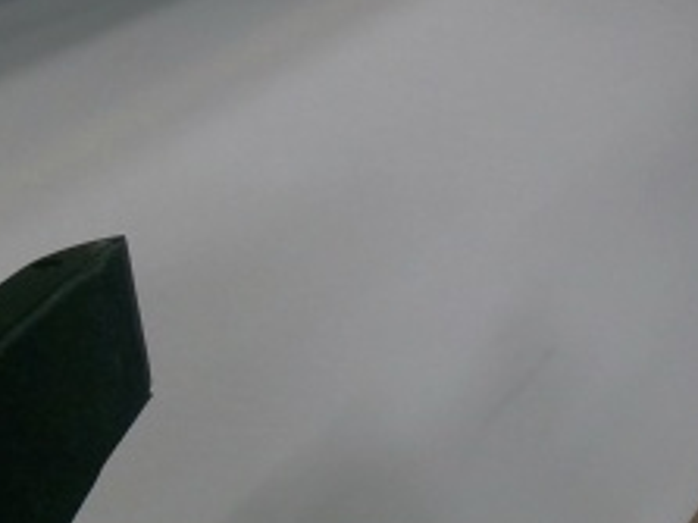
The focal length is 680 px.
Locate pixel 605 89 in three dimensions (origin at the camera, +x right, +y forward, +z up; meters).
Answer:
(0.082, 0.214, 0.055)

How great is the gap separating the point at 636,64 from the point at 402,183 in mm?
99

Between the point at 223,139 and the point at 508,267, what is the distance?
8.7 cm

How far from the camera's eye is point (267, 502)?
135 mm

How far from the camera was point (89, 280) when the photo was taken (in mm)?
90

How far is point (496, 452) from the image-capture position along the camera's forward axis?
14.2 centimetres

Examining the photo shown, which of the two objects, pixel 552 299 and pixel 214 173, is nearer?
pixel 552 299

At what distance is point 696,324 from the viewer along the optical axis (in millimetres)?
162

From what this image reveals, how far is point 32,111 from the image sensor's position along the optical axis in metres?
0.201

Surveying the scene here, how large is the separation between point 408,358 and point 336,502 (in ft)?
0.120

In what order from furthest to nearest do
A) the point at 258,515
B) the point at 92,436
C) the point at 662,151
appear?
the point at 662,151
the point at 258,515
the point at 92,436

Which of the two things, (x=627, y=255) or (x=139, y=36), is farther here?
(x=139, y=36)

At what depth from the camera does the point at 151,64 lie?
0.214 metres

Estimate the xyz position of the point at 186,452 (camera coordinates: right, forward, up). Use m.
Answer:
(-0.033, 0.141, -0.039)

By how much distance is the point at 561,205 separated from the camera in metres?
0.185

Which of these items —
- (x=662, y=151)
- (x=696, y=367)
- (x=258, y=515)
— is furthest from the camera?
(x=662, y=151)

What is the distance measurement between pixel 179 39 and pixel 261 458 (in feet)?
0.466

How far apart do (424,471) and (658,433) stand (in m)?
0.054

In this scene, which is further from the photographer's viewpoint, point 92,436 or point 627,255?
point 627,255

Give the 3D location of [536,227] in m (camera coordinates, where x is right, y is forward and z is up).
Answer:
(0.050, 0.179, 0.009)

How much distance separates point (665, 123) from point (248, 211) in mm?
130

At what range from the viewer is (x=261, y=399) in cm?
14.8

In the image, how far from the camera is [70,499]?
0.084 m
